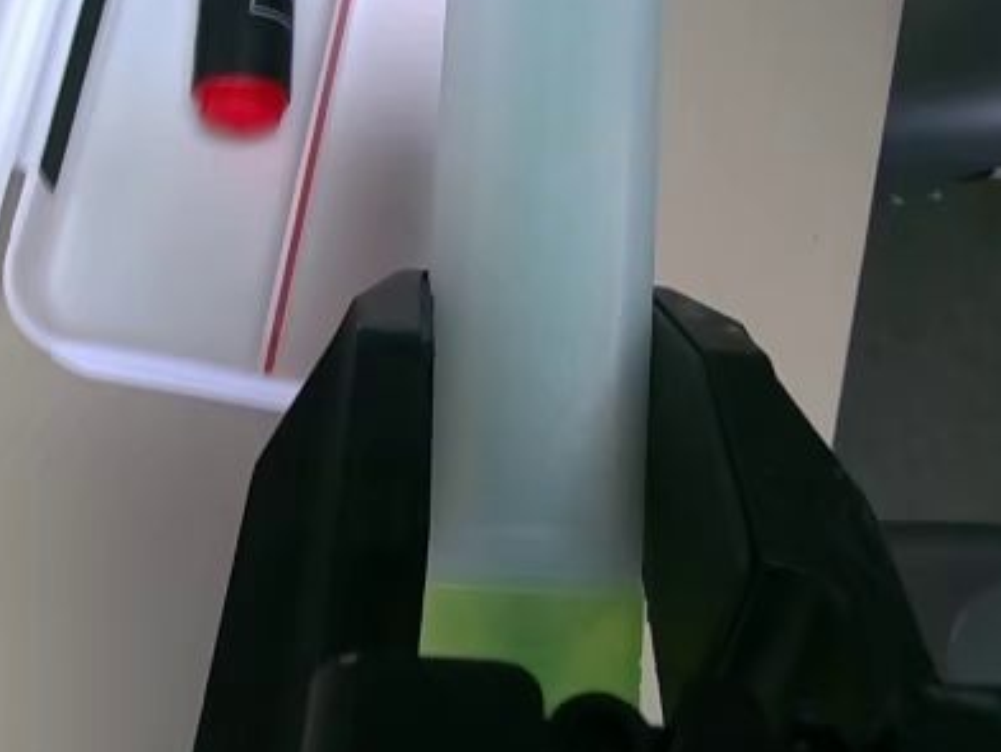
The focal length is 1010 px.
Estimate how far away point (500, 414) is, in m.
0.103
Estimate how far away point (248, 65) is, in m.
0.186
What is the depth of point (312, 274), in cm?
18.8
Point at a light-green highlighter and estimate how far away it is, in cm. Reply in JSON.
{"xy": [543, 225], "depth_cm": 10.4}
